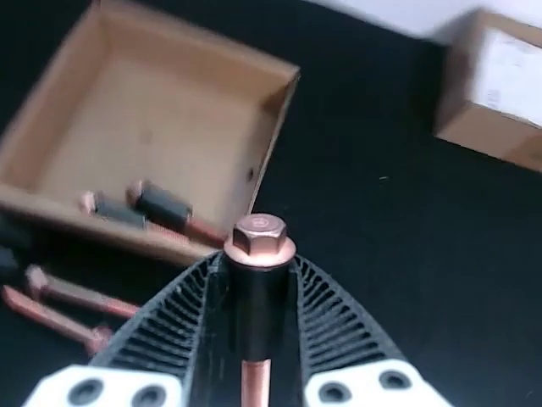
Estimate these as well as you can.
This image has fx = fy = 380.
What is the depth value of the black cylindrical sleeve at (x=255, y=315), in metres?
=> 0.122 metres
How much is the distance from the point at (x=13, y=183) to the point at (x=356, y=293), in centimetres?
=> 24.9 centimetres
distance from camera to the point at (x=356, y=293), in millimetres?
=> 286 millimetres
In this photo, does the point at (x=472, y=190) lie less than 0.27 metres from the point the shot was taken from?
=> no
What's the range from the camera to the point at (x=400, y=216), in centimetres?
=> 31.8 centimetres
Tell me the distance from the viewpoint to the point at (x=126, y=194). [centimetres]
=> 29.4 centimetres
